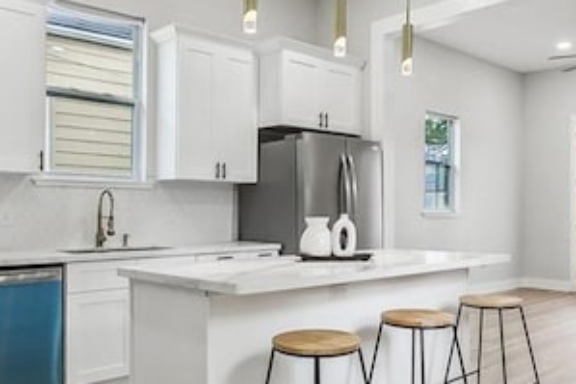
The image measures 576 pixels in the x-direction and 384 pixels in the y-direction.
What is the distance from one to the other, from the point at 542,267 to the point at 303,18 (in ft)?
16.3

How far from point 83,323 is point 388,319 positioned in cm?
200

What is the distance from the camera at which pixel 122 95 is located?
15.5 ft

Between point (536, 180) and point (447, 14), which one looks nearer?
point (447, 14)

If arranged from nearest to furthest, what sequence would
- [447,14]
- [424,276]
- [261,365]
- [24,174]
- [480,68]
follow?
[261,365] → [424,276] → [24,174] → [447,14] → [480,68]

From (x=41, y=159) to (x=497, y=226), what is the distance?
6.12 metres

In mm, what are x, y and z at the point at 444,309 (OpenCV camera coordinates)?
(882, 663, 3370)

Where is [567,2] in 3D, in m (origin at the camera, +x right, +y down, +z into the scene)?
(2.67, -1.79, 5.80)

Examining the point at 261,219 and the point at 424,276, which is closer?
the point at 424,276

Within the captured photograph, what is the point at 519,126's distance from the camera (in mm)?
8619

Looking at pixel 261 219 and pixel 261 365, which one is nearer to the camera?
pixel 261 365

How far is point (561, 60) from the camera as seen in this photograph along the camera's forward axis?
25.7 ft

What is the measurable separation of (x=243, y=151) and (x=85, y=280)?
1.76 metres

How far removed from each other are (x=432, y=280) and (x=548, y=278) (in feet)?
19.0

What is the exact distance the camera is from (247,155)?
5040 millimetres

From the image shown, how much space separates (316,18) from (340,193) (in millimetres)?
2038

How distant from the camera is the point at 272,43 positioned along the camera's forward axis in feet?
16.7

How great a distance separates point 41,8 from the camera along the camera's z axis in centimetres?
393

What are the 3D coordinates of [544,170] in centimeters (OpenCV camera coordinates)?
(361, -29, 844)

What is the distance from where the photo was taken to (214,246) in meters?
4.72

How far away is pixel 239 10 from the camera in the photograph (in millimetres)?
5413

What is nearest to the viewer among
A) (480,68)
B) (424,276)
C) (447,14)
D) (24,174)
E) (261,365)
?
(261,365)

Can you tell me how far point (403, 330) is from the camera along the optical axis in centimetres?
311
